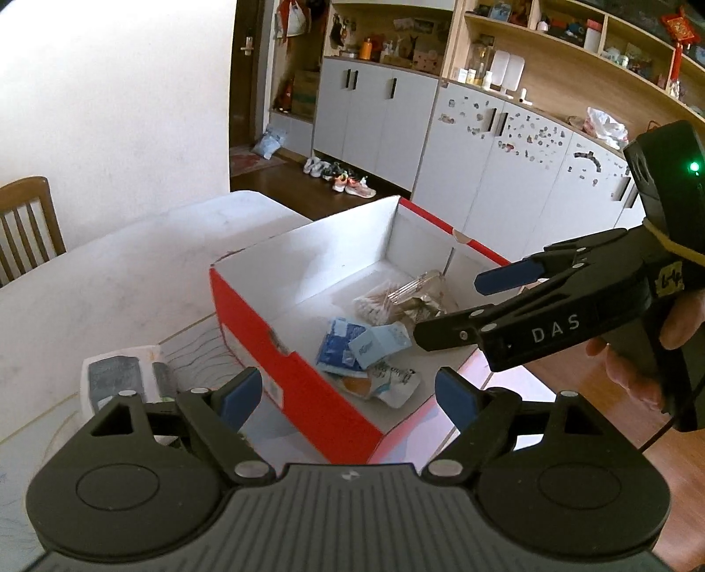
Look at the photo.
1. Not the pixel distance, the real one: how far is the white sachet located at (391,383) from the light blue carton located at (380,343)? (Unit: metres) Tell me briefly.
Estimated: 0.05 m.
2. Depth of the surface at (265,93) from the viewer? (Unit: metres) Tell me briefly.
2.46 m or so.
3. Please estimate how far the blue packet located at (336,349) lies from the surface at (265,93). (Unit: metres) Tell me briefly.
Roughly 2.90 m in a straight line.
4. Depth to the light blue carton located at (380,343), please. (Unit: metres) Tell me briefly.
0.29 m from the camera.
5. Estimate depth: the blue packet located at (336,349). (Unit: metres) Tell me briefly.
I'd estimate 0.31 m.
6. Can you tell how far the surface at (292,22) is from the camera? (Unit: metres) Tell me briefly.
Estimated at 2.03 m.
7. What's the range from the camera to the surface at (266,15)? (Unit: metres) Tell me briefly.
It's 1.99 m away.
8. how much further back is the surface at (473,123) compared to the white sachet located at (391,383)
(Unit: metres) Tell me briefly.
About 1.27 m.
